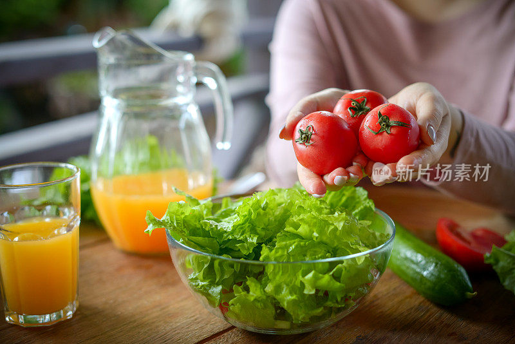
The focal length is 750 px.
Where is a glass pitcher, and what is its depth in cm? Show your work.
Position in the image: (150, 136)
Edges: (140, 252), (158, 47)
Apparent span = √((158 - 140)² + (252 - 47)²) = 206 px
True span ≈ 24.4 cm
Depth = focal length · true span / apparent span = 750 · 24.4 / 206 = 88.8 cm
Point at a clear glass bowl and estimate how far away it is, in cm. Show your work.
Position in the image: (255, 269)
Edges: (188, 286), (383, 271)
Apparent span = √((383 - 188)² + (286 - 271)²) = 196 px
True span ≈ 17.3 cm
Depth = focal length · true span / apparent span = 750 · 17.3 / 196 = 66.2 cm
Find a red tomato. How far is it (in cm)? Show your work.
Position in the image: (467, 244)
Edges: (436, 232), (491, 251)
Apparent span = √((491 - 436)² + (251 - 232)²) = 58 px
True span ≈ 6.4 cm
Depth = focal length · true span / apparent span = 750 · 6.4 / 58 = 82.8 cm
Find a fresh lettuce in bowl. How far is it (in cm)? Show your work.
Position in the image: (279, 255)
Edges: (146, 230), (387, 257)
Apparent span = √((387 - 146)² + (257 - 230)²) = 243 px
True span ≈ 21.6 cm
Depth = focal length · true span / apparent span = 750 · 21.6 / 243 = 66.7 cm
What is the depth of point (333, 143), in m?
0.681
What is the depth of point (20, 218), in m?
0.725
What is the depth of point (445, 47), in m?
1.109
